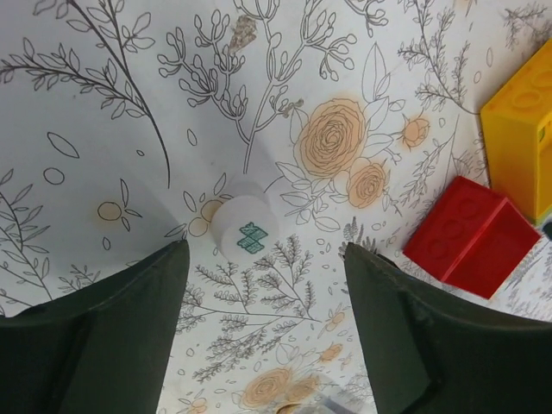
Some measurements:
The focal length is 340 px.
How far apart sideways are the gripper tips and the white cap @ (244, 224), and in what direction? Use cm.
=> left by 0.9
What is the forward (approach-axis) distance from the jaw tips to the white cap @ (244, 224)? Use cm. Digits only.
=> 0.7
